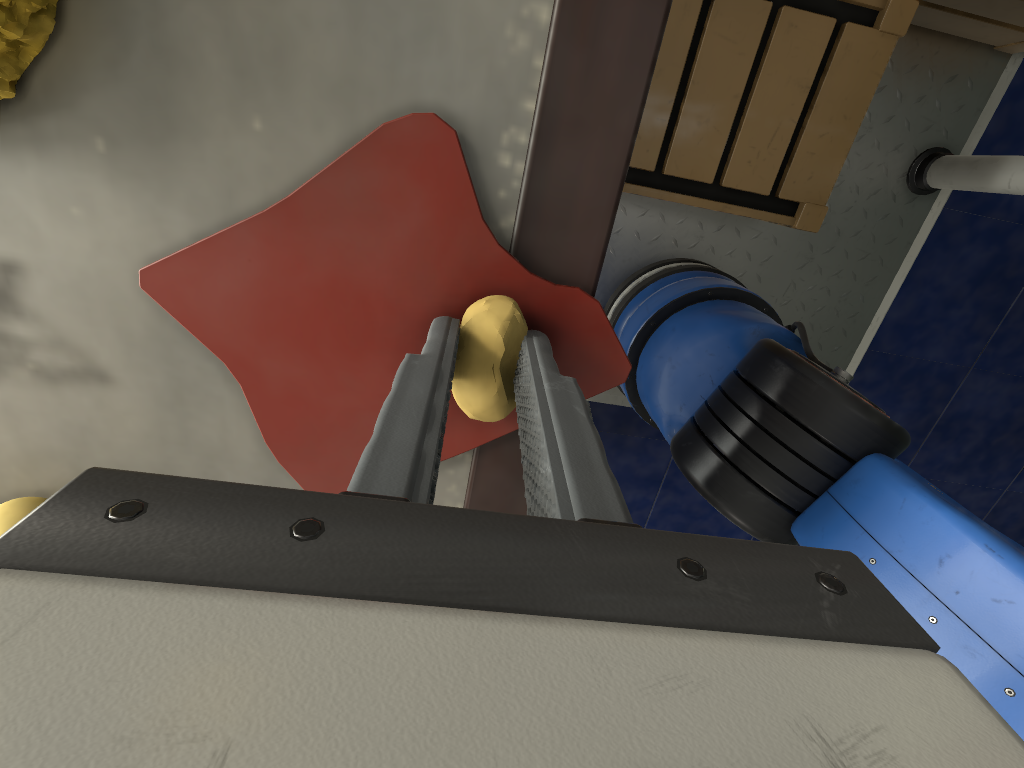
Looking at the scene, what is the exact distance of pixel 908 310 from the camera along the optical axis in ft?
3.355

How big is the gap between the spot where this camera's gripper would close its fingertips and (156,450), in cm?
16.9

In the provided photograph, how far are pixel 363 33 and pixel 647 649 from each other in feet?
0.643

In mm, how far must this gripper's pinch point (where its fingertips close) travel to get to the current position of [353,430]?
76

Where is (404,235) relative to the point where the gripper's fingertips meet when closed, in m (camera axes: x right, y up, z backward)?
(-0.032, 0.044, 0.019)

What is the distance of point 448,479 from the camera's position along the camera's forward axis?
0.244 meters

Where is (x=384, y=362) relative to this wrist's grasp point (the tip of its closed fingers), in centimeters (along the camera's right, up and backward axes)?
(-4.6, -0.5, -0.4)

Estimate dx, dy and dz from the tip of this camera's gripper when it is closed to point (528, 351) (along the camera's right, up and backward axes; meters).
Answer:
(0.017, -0.003, 0.027)

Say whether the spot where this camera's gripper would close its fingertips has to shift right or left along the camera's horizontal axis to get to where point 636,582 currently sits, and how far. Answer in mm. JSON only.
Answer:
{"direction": "right", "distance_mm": 29}

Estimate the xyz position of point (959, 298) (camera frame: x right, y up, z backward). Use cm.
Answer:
(94.5, 18.1, -101.5)

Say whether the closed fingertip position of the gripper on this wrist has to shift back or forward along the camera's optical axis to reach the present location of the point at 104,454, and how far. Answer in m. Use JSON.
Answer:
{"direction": "forward", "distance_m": 0.024}

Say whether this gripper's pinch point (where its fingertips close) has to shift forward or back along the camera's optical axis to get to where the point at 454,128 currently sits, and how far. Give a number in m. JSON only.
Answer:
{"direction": "back", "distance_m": 0.031}

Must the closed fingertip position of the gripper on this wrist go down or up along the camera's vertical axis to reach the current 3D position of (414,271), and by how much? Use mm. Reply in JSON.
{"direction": "up", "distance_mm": 31}

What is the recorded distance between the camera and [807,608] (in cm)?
7.2

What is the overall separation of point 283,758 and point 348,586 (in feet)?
0.065

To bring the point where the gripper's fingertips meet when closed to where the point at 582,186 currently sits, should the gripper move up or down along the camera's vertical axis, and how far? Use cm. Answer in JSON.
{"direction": "up", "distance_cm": 6.2}

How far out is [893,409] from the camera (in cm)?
112.8

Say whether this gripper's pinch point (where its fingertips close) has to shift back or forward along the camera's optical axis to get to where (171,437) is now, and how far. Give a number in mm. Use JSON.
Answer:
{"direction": "forward", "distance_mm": 21}

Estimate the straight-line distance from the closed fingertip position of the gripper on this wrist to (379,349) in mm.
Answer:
47

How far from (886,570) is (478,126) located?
35.9cm
